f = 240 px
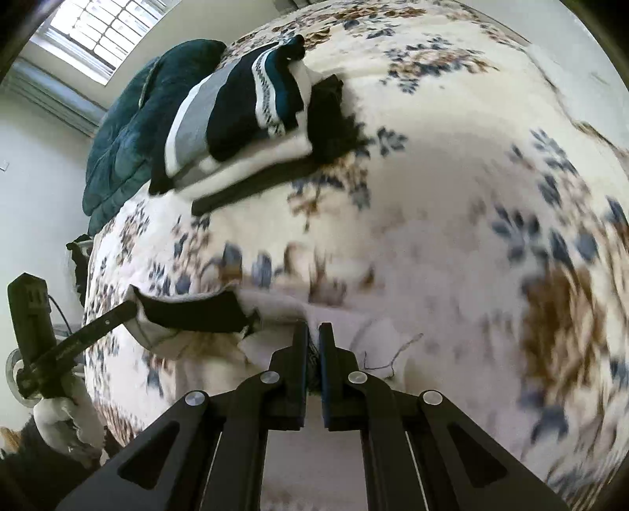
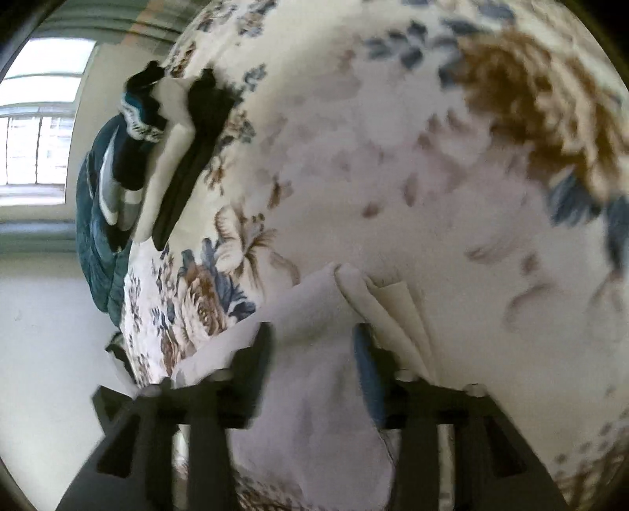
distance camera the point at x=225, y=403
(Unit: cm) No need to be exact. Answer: 6 centimeters.
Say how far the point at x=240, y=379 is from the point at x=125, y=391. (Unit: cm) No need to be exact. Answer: 216 centimeters.
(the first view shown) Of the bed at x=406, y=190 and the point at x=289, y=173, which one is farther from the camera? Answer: The point at x=289, y=173.
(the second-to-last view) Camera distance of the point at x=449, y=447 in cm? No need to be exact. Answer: 4 centimeters.
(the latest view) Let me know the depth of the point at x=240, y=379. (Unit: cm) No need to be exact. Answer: 7 centimeters.
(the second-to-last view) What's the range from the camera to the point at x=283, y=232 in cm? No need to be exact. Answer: 23 centimeters.
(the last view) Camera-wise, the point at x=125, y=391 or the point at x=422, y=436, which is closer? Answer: The point at x=422, y=436.
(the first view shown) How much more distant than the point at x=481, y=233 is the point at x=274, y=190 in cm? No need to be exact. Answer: 10 centimeters.
